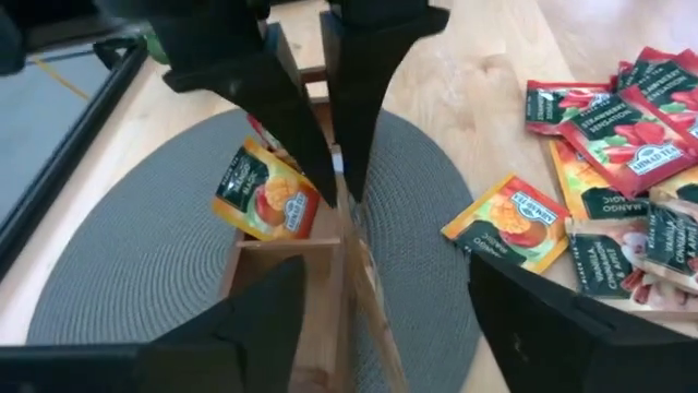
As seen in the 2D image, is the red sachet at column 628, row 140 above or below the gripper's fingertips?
above

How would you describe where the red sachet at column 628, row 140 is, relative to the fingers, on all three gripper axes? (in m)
right by 0.189 meters / up by 0.011 meters / forward by 0.156 meters

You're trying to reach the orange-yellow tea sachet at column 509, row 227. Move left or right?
right

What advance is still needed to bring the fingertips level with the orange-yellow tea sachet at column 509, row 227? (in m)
roughly 0.126 meters

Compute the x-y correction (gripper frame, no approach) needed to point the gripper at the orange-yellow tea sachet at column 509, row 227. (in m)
right by 0.098 meters / down by 0.045 meters

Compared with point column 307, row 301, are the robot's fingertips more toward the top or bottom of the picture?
top

